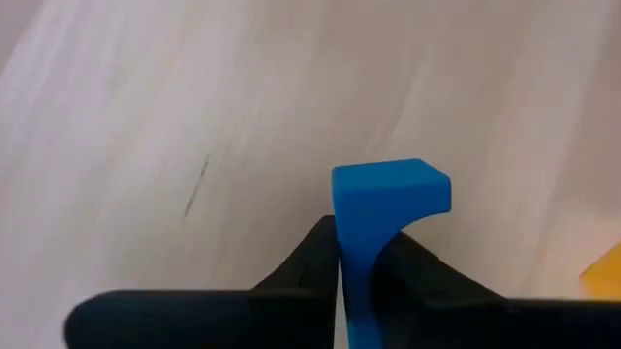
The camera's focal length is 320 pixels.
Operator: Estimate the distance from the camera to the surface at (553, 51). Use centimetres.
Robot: 16.5
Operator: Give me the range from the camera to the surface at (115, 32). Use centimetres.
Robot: 11.8
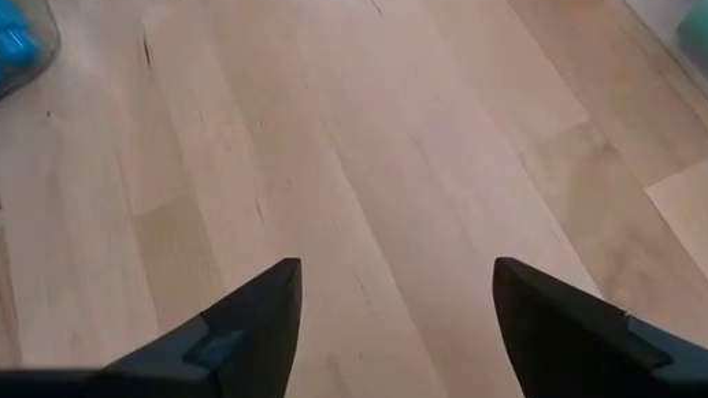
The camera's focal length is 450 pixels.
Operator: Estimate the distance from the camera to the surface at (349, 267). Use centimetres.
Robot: 25.4
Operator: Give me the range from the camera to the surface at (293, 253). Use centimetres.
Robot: 26.4
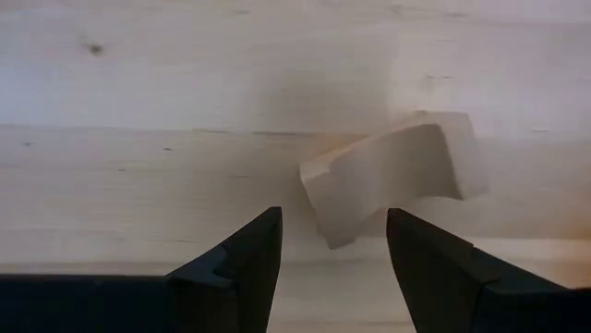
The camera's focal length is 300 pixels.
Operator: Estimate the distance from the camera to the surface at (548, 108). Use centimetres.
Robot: 12.9
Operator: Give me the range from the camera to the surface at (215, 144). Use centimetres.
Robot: 13.1
